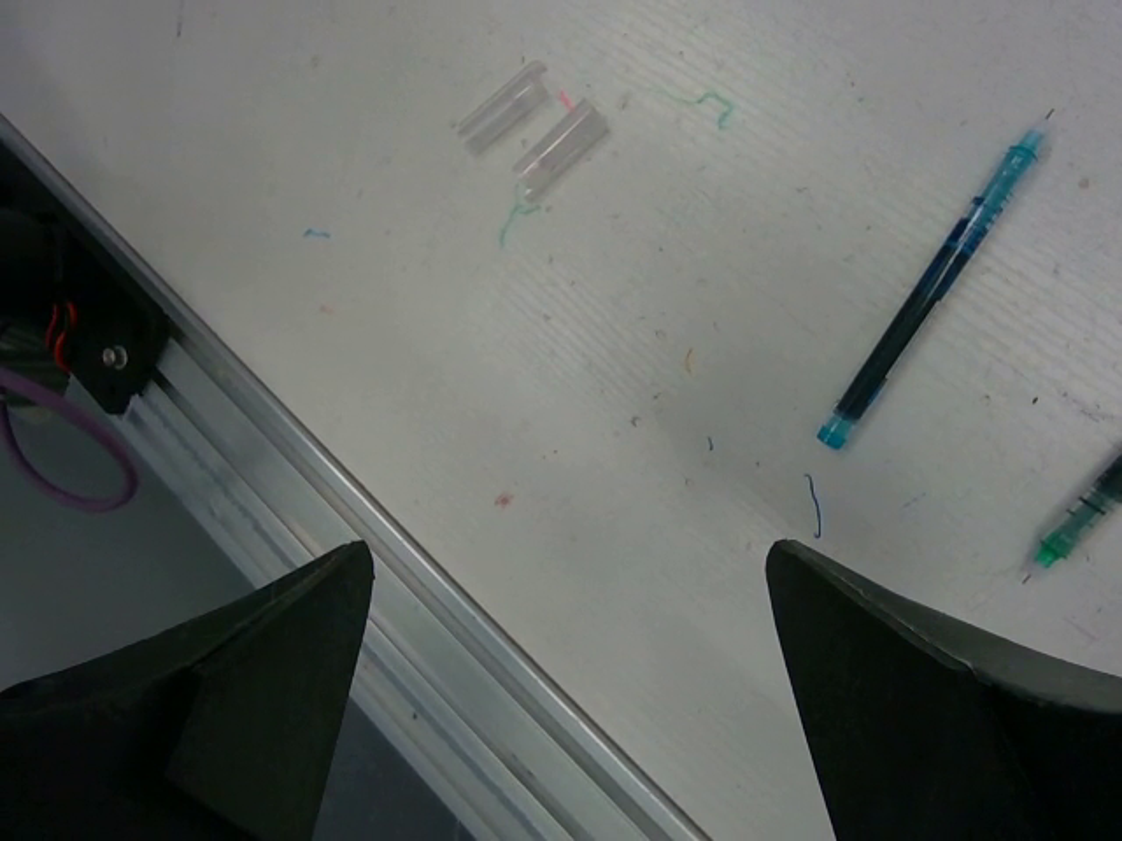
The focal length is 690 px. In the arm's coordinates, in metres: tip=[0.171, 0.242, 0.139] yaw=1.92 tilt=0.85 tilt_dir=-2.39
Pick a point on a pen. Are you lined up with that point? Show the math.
Pen: pixel (987, 205)
Spot straight below the gripper: (708, 443)
Gap right in the image ≈ 0.090 m
Gap up in the image ≈ 0.081 m
Image right, in the arm's axes = (cos(yaw), sin(yaw)) = (cos(1.92), sin(1.92)) = (-0.342, 0.940)
Image up, in the arm's axes = (-sin(yaw), cos(yaw)) = (-0.940, -0.342)
Move = gap right · image right + gap up · image up = 0.090 · (-0.342, 0.940) + 0.081 · (-0.940, -0.342) = (-0.107, 0.057) m
Target = tip + move = (0.171, 0.242) + (-0.107, 0.057) = (0.064, 0.299) m
Distance to move = √((-0.107)² + 0.057²) = 0.121 m
Lined up (within 0.02 m)? 0.121 ≥ 0.02, so no
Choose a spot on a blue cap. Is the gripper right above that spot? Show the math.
Blue cap: pixel (835, 430)
Spot straight below the gripper: (708, 443)
Gap right in the image ≈ 0.046 m
Gap up in the image ≈ 0.008 m
Image right, in the arm's axes = (cos(yaw), sin(yaw)) = (cos(1.92), sin(1.92)) = (-0.342, 0.940)
Image up, in the arm's axes = (-sin(yaw), cos(yaw)) = (-0.940, -0.342)
Move = gap right · image right + gap up · image up = 0.046 · (-0.342, 0.940) + 0.008 · (-0.940, -0.342) = (-0.023, 0.041) m
Target = tip + move = (0.171, 0.242) + (-0.023, 0.041) = (0.148, 0.283) m
Distance to move = √((-0.023)² + 0.041²) = 0.047 m
Lined up (within 0.02 m)? 0.047 ≥ 0.02, so no
